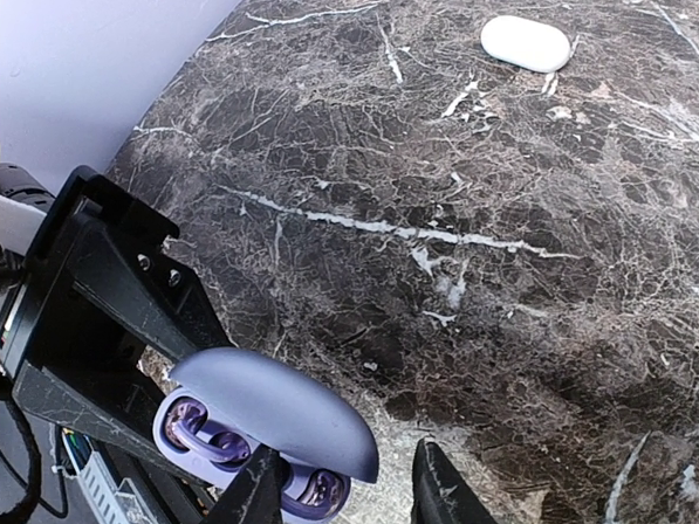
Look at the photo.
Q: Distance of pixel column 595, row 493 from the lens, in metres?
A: 0.141 m
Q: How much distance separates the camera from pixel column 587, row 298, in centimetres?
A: 17.7 cm
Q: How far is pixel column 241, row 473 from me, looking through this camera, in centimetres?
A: 7.6 cm
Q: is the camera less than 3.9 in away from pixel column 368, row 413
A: No
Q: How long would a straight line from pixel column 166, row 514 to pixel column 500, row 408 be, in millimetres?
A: 240 mm
